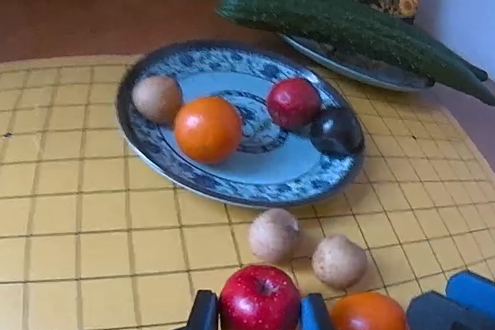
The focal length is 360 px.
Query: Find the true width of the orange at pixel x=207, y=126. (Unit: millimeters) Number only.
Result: 33
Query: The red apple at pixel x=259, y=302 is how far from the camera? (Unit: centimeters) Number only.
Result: 11.4
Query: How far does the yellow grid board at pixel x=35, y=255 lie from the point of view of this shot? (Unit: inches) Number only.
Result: 5.2
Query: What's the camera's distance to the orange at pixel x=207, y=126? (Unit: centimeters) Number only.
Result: 16.1
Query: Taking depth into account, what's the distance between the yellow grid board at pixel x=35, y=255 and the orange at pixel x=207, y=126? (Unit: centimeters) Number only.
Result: 9.7
